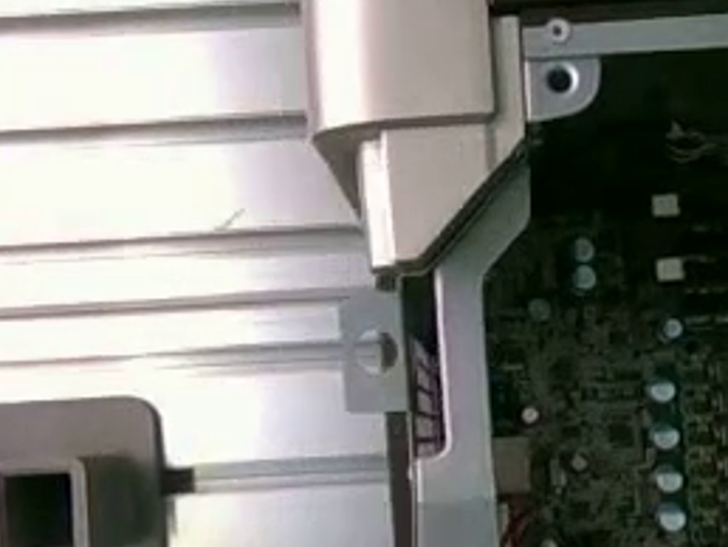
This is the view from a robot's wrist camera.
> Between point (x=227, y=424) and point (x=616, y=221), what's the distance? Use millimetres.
Straight line: 147 mm.
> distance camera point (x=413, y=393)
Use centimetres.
Close to 22.7 cm.
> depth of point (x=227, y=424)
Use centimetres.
Approximately 38.6 cm.
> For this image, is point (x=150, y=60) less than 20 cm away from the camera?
No.
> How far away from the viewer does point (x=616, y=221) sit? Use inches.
About 14.2 in.
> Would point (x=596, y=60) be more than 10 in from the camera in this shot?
No.
